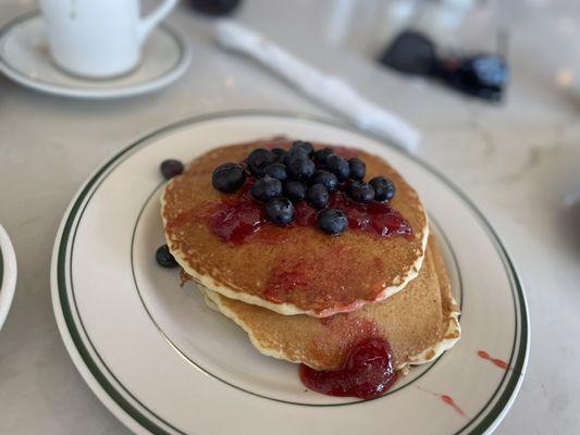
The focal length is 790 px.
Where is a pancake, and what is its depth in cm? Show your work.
Pixel: (292, 248)
Endpoints: (163, 222), (420, 268)
Size in pixels = √((420 - 163)² + (268 - 222)²) = 261 px
Actual size ≈ 13.8 cm
Depth = focal length · actual size / size in pixels = 790 · 13.8 / 261 = 41.8 cm
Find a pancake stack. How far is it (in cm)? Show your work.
Pixel: (311, 271)
Endpoints: (161, 212), (459, 327)
Size in pixels = √((459 - 161)² + (327 - 212)²) = 319 px
Actual size ≈ 16.9 cm
Depth = focal length · actual size / size in pixels = 790 · 16.9 / 319 = 41.9 cm
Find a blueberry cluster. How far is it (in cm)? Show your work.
Pixel: (303, 182)
Endpoints: (213, 173), (394, 190)
Size in pixels = √((394 - 213)² + (190 - 173)²) = 182 px
Actual size ≈ 10.0 cm
Depth = focal length · actual size / size in pixels = 790 · 10.0 / 182 = 43.4 cm
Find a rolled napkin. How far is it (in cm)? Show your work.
Pixel: (318, 85)
Endpoints: (218, 24), (416, 144)
Size in pixels = √((416 - 218)² + (144 - 24)²) = 232 px
Actual size ≈ 17.6 cm
Depth = focal length · actual size / size in pixels = 790 · 17.6 / 232 = 59.9 cm
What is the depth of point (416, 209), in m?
0.457
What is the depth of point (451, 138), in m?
0.608
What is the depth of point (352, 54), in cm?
68.3
